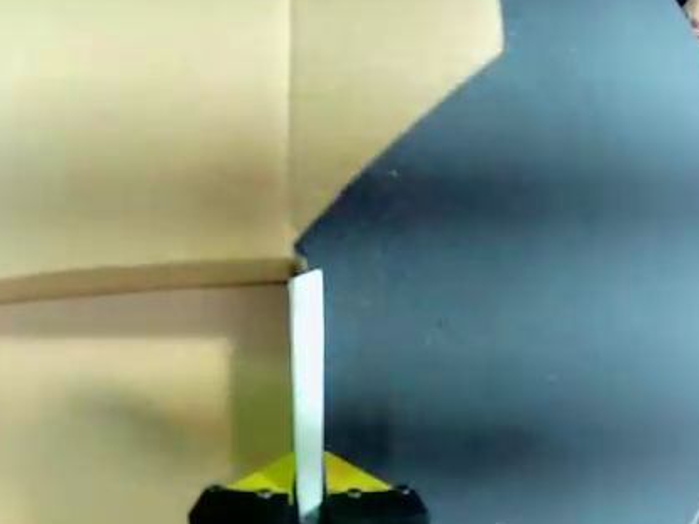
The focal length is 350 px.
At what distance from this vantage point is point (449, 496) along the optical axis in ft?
0.362

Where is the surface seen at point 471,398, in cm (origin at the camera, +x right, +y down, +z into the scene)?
(4.4, 4.6, 11.2)

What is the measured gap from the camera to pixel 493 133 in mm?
118

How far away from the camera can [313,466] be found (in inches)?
2.80

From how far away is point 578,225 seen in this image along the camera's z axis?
123 mm

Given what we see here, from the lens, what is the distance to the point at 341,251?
10.7cm

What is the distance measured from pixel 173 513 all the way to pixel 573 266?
18.3cm

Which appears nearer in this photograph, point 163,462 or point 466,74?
point 163,462

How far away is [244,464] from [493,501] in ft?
0.340

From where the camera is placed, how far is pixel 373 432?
106 mm

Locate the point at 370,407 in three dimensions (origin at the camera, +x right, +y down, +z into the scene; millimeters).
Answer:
(8, 46, 106)

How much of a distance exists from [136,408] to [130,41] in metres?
0.142

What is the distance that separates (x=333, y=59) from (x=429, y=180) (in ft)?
0.176

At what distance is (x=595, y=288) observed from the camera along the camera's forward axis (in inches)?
4.88

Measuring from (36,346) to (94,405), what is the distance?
0.118ft

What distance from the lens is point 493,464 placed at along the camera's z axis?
0.113 meters

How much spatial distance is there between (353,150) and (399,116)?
2.1 cm

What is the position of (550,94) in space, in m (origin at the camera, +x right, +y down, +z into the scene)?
(0.090, -0.077, 0.125)

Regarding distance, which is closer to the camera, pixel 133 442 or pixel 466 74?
pixel 133 442

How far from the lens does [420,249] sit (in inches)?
4.37

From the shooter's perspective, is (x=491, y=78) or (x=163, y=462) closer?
(x=163, y=462)
